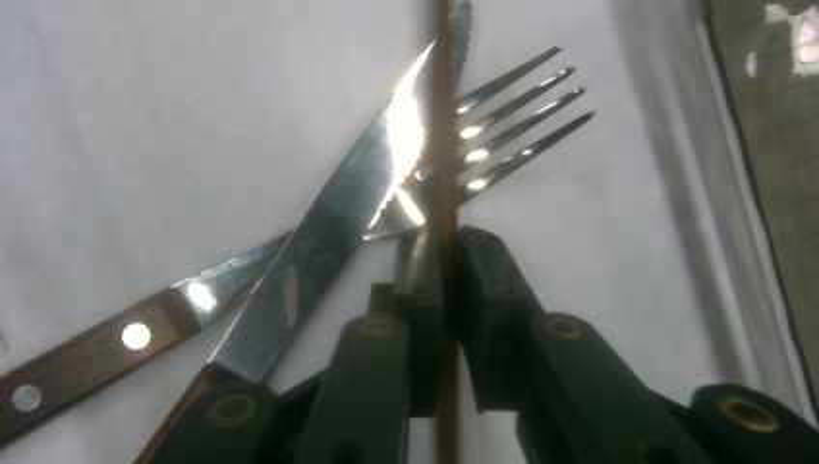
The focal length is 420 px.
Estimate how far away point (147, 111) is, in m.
0.103
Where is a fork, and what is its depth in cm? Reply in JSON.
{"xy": [91, 360], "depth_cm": 9.3}
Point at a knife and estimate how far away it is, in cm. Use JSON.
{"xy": [379, 161], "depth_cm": 10.3}
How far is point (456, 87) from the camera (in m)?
0.108
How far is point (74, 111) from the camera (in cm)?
10.1
